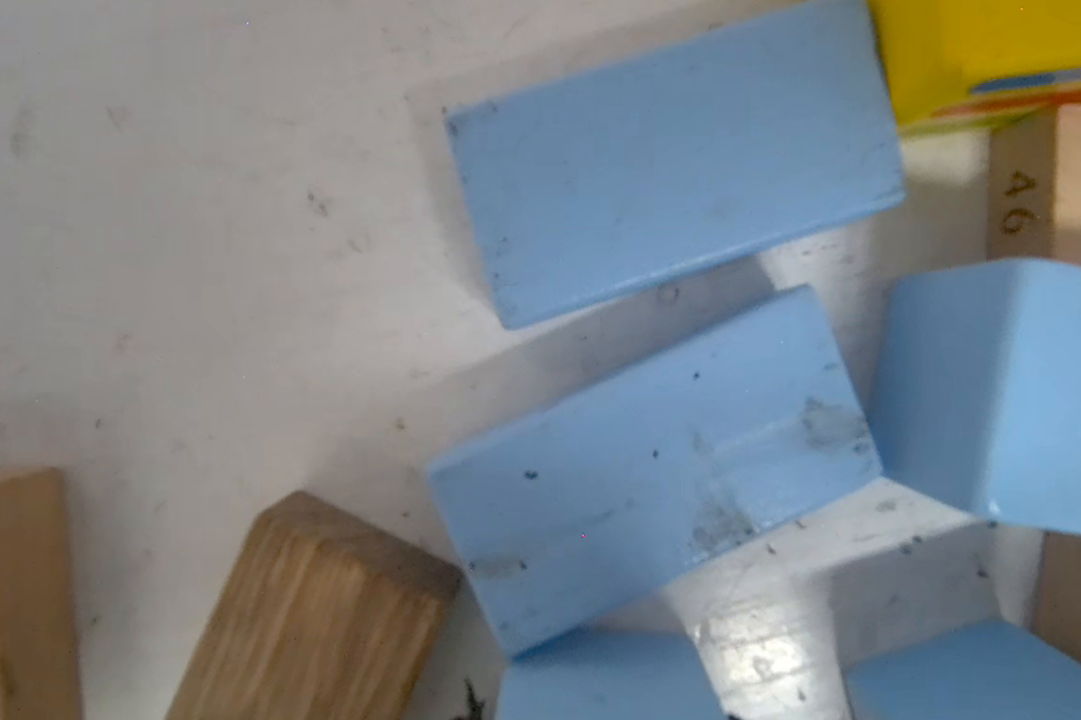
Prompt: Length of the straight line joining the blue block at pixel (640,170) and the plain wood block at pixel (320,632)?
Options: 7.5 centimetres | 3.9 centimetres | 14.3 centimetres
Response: 7.5 centimetres

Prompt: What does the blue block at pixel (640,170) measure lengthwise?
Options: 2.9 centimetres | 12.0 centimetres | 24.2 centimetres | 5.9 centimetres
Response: 5.9 centimetres

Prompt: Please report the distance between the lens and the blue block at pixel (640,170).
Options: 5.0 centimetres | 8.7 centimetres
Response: 8.7 centimetres

